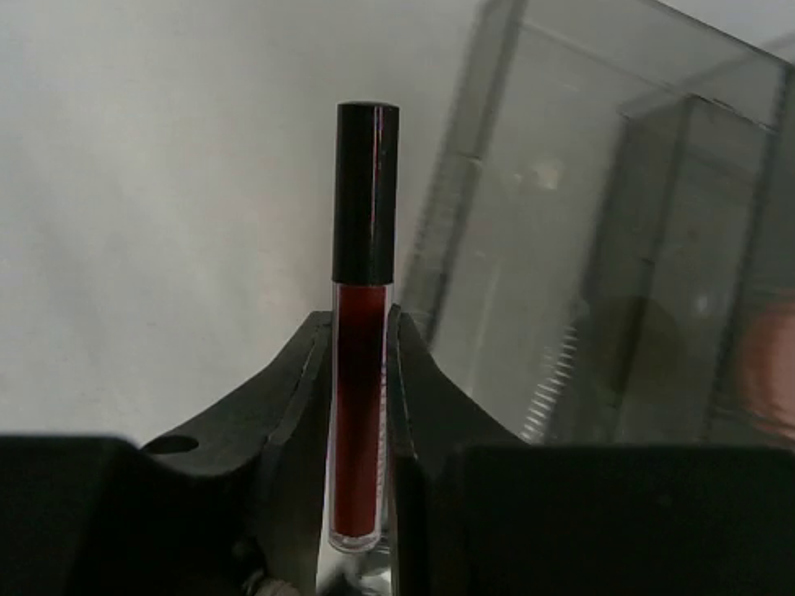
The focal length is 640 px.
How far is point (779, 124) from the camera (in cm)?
24.1
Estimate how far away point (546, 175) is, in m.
0.34
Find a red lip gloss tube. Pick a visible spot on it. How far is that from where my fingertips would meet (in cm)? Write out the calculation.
Where the fingertips would meet: at (361, 328), depth ~ 14.9 cm
Red lip gloss tube: at (367, 126), depth ~ 13.1 cm
Ahead = object depth - fingertip depth = 13.1 - 14.9 = -1.8 cm
Right of the fingertips ~ 0.2 cm
Down from the fingertips ~ -4.3 cm
Distance = sqrt(ahead**2 + right**2 + down**2) = sqrt((-1.8)**2 + 0.2**2 + (-4.3)**2) = 4.7 cm
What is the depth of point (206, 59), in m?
0.30
